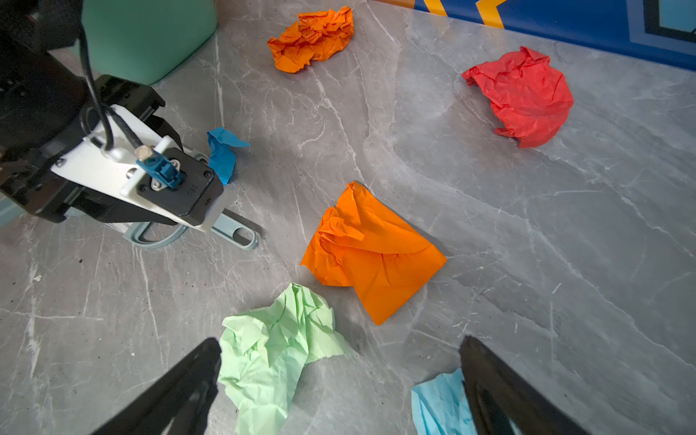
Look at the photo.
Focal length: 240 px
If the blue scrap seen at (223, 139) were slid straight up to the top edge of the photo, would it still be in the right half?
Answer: No
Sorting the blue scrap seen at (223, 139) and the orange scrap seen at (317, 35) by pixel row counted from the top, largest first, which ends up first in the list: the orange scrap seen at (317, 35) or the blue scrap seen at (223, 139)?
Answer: The blue scrap
